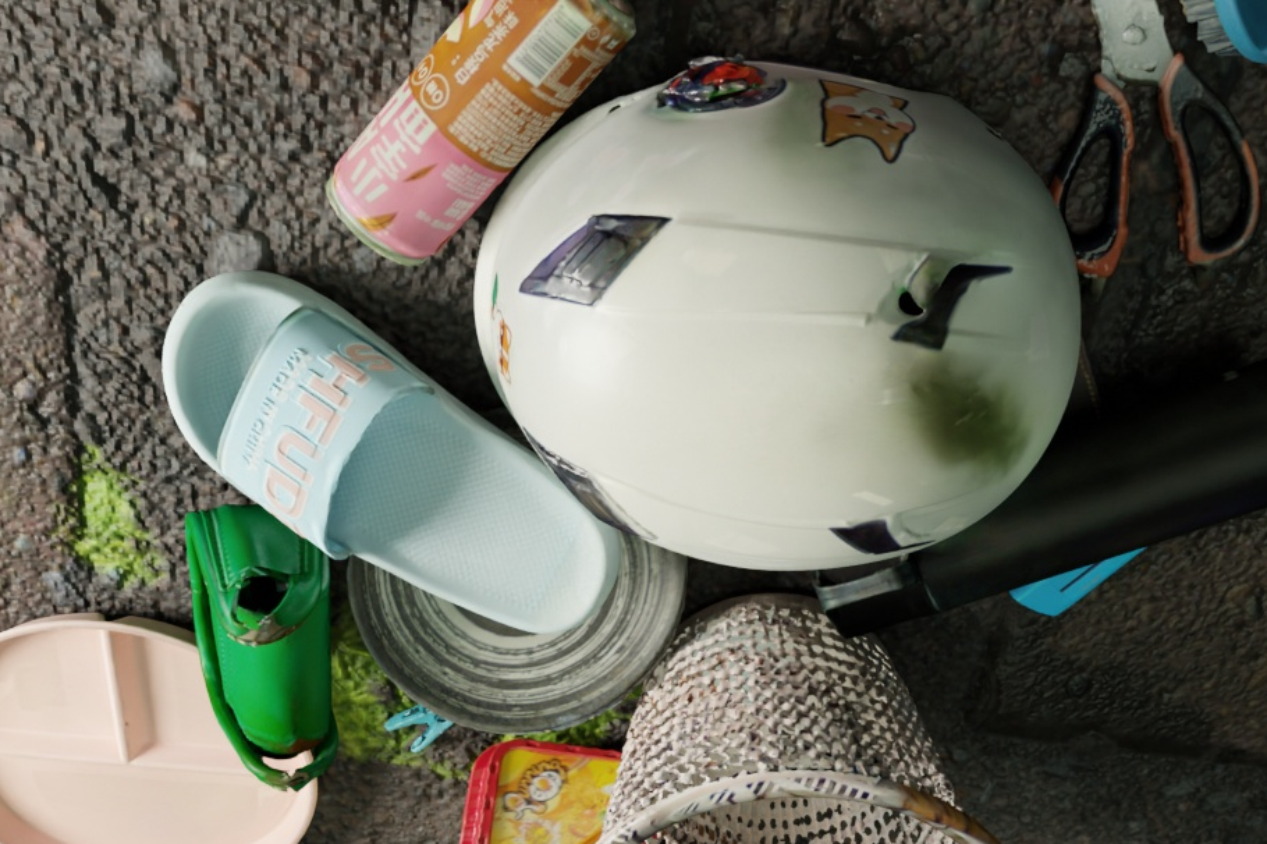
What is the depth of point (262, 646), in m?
0.632
